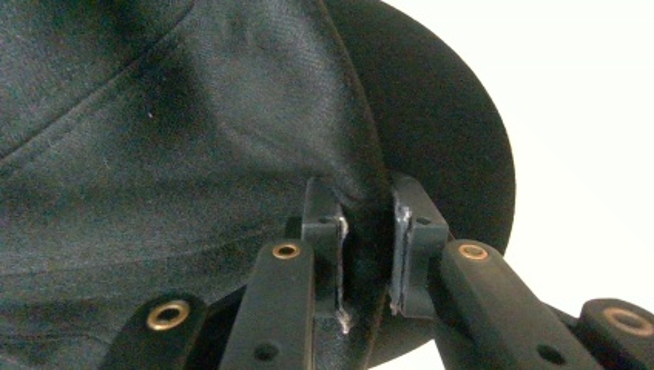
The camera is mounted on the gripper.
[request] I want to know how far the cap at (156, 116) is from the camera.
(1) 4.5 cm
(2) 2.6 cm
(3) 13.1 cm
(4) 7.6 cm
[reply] 3
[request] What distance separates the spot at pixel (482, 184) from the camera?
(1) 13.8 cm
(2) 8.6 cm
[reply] 1
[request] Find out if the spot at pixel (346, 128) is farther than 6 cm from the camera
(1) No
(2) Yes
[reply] 2
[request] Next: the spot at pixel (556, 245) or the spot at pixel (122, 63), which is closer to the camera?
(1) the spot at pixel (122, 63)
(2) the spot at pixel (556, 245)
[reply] 1
